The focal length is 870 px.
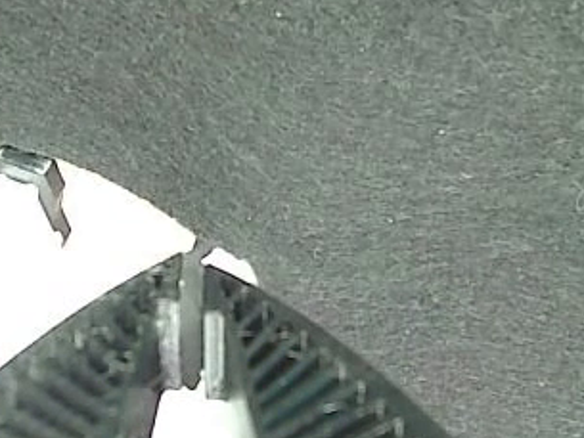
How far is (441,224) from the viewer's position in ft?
0.68

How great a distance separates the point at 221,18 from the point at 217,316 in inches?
3.03

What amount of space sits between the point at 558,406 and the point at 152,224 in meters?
0.12

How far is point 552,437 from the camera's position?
248 millimetres

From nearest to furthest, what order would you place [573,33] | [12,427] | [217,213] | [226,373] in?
[12,427], [226,373], [573,33], [217,213]

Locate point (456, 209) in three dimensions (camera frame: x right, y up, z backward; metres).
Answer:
(0.037, 0.002, -0.203)

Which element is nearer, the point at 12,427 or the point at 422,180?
the point at 12,427

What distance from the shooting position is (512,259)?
0.691ft

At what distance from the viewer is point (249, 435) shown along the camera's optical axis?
10.2 cm

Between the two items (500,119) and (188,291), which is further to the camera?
(500,119)

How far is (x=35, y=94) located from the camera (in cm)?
19.5

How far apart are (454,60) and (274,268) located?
2.81 inches

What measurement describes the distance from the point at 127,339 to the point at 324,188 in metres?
0.10

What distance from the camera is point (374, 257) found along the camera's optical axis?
21.4cm

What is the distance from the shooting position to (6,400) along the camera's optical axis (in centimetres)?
9.8

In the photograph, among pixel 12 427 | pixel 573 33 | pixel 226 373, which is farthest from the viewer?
pixel 573 33

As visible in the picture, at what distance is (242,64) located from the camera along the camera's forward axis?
0.18 meters

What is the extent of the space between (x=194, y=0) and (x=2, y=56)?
48mm

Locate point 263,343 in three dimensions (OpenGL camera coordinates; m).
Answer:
(-0.004, -0.016, -0.117)

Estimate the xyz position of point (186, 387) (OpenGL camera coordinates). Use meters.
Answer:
(-0.015, -0.024, -0.127)

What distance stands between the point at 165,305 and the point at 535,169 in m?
0.10

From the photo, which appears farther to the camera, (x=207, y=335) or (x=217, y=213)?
(x=217, y=213)

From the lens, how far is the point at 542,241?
0.21m
